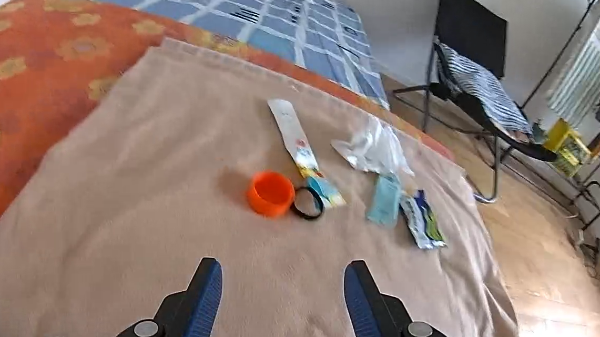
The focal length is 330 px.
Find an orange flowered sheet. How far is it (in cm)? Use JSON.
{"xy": [41, 60], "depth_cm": 39.2}
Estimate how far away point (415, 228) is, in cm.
41.3
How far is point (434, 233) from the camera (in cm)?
42.5
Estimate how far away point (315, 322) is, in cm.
28.3
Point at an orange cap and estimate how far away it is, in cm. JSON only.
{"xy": [272, 191], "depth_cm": 35.6}
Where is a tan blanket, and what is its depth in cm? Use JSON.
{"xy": [122, 207], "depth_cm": 28.3}
